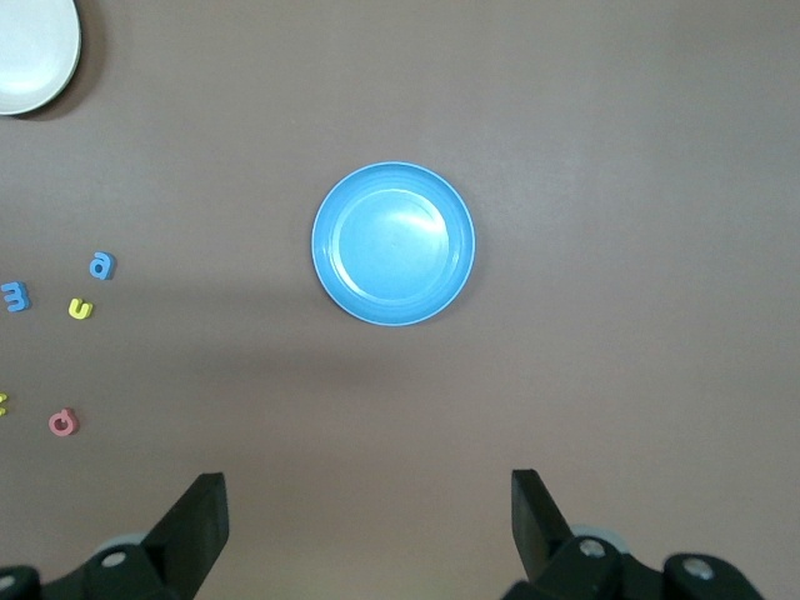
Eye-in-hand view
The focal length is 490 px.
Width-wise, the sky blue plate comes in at 19.7 centimetres.
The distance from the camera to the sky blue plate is 60.3 centimetres.
